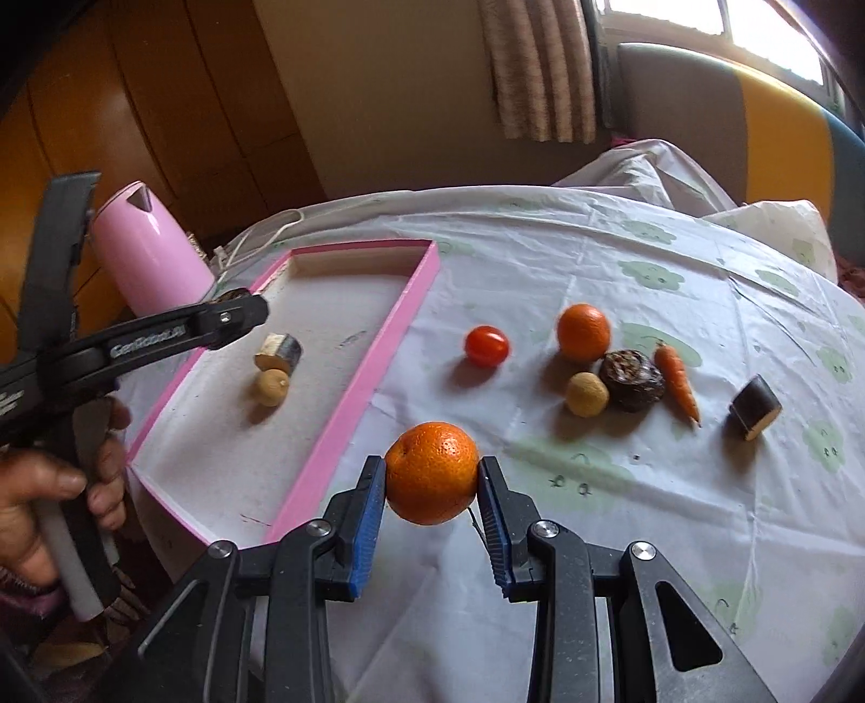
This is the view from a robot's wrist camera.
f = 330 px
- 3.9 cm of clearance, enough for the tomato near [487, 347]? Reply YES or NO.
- YES
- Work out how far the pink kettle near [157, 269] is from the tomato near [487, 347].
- 45.0 cm
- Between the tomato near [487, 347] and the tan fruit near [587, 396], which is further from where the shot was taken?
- the tomato
